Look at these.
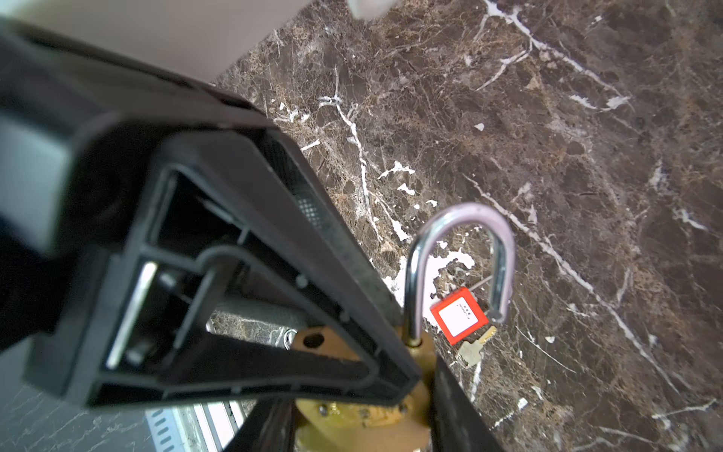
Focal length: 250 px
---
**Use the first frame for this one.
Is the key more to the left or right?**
right

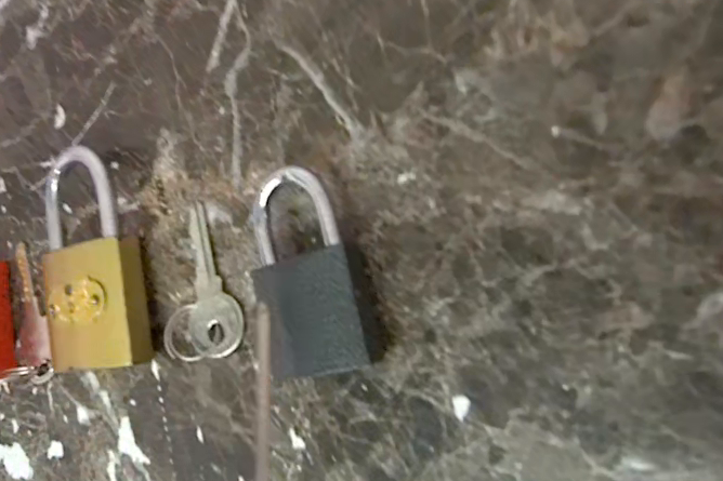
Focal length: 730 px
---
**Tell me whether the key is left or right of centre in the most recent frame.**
left

